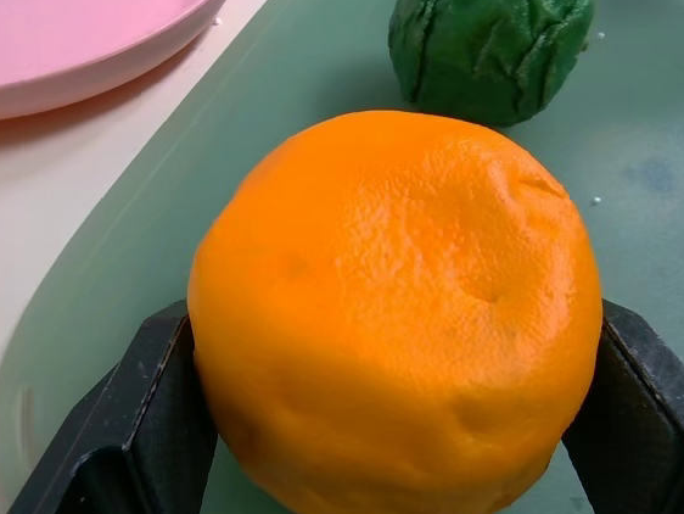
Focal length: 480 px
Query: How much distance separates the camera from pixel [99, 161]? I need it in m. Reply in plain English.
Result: In camera coordinates, pixel [99, 161] has a depth of 0.157 m.
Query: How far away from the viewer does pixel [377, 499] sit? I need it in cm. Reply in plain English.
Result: Looking through the camera, pixel [377, 499] is about 6.3 cm away.
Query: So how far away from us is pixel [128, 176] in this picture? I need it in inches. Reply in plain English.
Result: Looking through the camera, pixel [128, 176] is about 6.0 in away.
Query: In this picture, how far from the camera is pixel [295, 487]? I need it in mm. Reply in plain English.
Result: Pixel [295, 487] sits 67 mm from the camera.
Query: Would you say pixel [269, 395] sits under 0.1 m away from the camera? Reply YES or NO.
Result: YES.
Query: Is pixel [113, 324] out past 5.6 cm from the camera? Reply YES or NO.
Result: YES.
